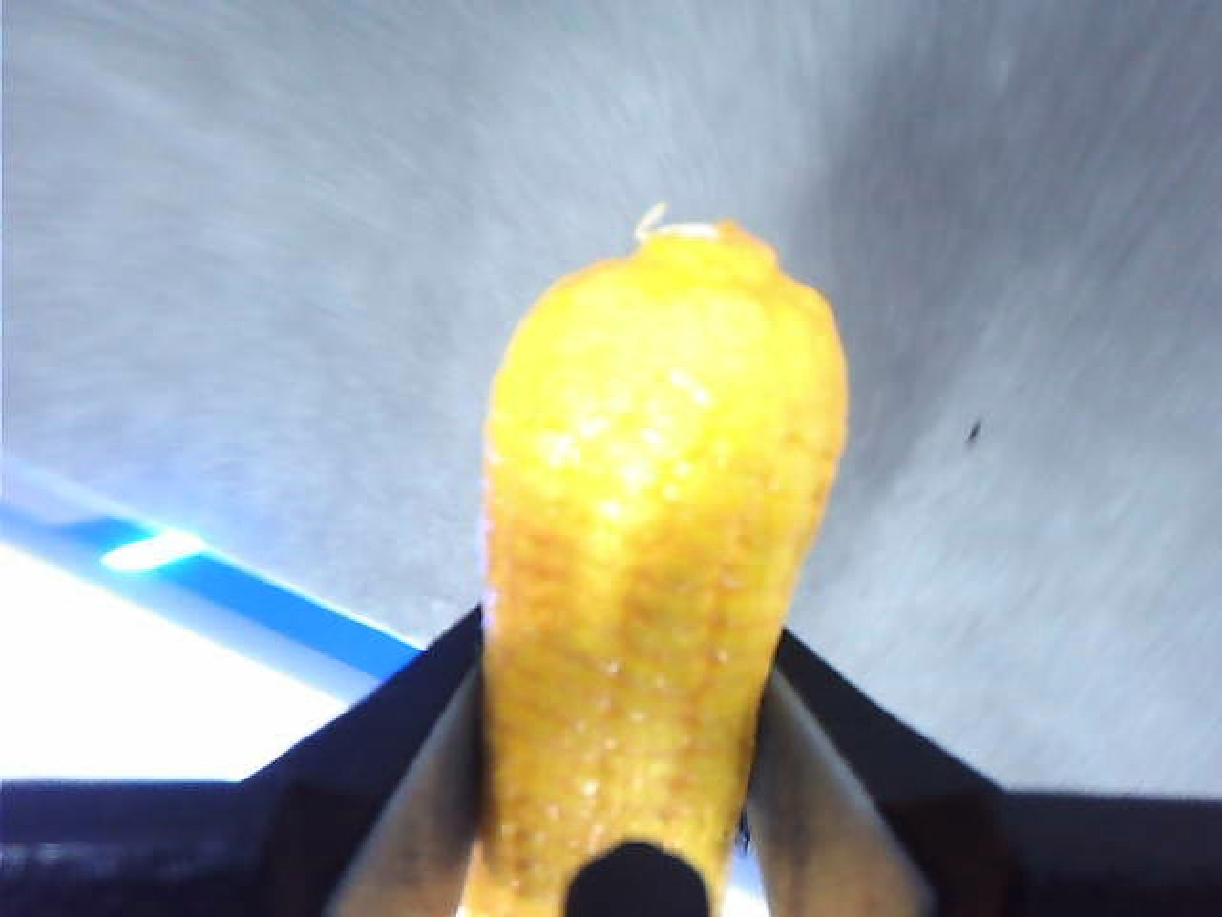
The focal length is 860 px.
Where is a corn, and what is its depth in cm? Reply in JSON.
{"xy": [663, 434], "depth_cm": 8.6}
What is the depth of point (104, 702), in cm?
28.0
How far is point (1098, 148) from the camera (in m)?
0.232
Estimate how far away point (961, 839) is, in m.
0.063
